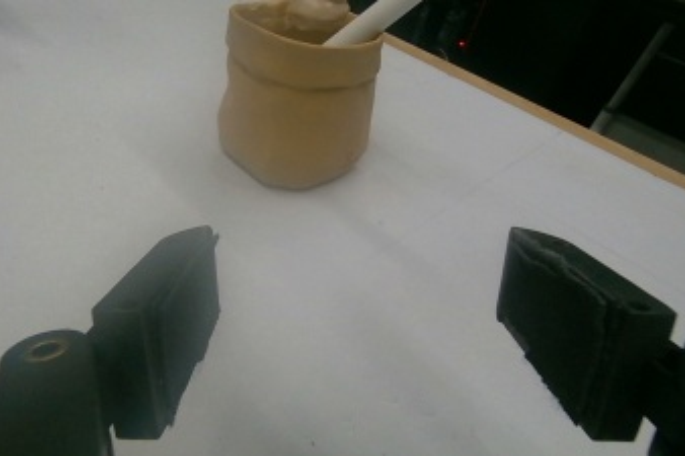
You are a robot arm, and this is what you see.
To grasp the small tan pot, what opening width is needed? Measure in cm. Digits only.
7.5
Tell me how far into the scene the small tan pot sits, measured from the camera. Measure in cm. Digits only.
20.2
Tell me the distance from the viewpoint to the white stick. Measure in cm. Digits only.
20.9
